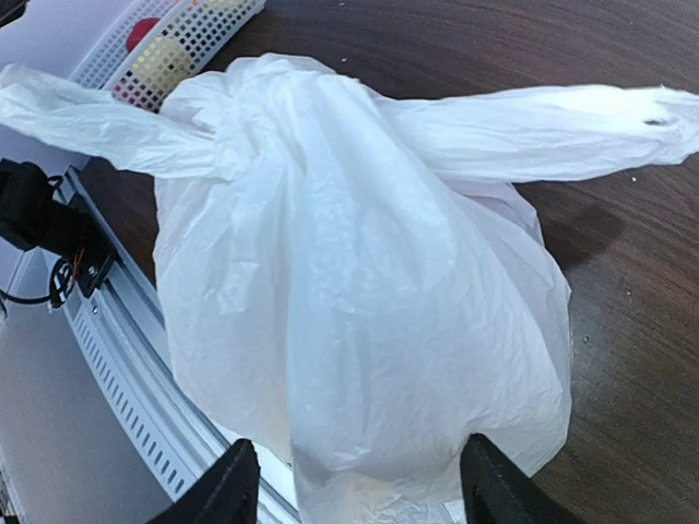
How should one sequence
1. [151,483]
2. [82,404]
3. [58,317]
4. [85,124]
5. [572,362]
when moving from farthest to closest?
[58,317], [82,404], [151,483], [572,362], [85,124]

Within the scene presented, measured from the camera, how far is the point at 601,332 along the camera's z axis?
0.602 feet

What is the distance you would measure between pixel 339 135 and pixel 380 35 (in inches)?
12.12

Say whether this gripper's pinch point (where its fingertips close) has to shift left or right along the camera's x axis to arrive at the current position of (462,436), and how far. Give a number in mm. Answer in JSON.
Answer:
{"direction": "right", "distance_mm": 28}

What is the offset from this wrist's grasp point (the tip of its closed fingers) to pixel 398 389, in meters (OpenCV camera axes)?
(0.009, -0.022, -0.004)

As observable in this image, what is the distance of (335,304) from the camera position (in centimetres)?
8.8

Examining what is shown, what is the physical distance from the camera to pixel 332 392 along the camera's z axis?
88 millimetres

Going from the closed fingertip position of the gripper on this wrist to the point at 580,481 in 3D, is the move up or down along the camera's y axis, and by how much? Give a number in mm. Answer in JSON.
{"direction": "down", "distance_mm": 73}

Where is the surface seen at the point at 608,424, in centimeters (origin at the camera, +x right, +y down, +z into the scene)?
(14.6, 9.5, 16.4)

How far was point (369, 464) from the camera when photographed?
9.0cm

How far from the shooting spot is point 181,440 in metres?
0.254

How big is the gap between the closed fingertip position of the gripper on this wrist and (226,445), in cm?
19.5

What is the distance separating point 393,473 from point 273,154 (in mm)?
97

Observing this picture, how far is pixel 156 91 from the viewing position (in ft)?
1.224

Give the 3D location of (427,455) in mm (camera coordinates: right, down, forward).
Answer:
(20, 54, 91)

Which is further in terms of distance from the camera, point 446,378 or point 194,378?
point 194,378

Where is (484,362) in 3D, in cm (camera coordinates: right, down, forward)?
(3.3, 2.6, 8.8)

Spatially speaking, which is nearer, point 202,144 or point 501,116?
point 501,116

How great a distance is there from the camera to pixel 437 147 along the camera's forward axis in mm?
101

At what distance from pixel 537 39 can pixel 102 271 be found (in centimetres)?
50.1

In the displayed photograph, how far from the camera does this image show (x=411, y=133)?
0.101 metres

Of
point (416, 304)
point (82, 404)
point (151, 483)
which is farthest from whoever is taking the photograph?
point (82, 404)

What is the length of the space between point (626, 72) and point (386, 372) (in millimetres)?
316

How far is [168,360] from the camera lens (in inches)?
11.22

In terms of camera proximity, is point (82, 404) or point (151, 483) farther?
point (82, 404)

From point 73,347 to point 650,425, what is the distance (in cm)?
54.0

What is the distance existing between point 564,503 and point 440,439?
15.0 cm
